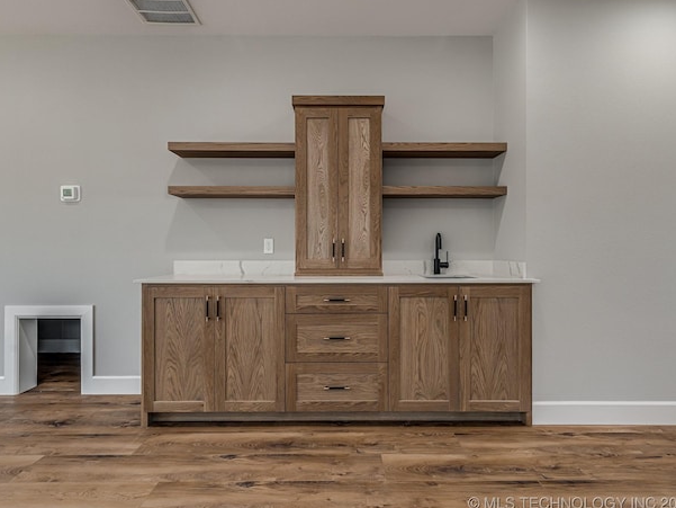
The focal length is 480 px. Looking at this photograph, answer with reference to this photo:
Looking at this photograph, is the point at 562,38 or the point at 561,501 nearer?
the point at 561,501

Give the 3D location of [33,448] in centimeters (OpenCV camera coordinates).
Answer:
(-161, 103, 257)

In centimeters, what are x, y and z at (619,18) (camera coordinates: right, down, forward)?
(171, -143, 293)

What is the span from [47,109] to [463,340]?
336 centimetres

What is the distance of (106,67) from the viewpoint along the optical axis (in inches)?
140

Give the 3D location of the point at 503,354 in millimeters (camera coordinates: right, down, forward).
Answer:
(991, 600, 2906)

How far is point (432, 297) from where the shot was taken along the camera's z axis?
115 inches

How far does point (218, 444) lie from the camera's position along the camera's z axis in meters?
2.64

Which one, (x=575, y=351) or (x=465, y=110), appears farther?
(x=465, y=110)

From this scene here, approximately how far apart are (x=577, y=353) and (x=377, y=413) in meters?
1.28

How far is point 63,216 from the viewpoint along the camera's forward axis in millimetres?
3566

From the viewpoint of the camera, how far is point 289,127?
3.57m

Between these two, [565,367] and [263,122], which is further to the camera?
[263,122]

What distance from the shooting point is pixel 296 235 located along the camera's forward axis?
3.20 metres

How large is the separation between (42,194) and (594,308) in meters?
3.87

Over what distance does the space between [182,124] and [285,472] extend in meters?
2.52

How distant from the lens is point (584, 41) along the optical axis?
2.94m

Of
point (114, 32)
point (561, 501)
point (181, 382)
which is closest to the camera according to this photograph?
point (561, 501)

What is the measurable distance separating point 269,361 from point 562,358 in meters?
1.78

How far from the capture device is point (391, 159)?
3.54 meters

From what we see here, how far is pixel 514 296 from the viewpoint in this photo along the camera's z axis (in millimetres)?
2906

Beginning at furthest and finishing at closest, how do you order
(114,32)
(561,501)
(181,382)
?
(114,32)
(181,382)
(561,501)

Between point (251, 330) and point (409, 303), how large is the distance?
97 cm
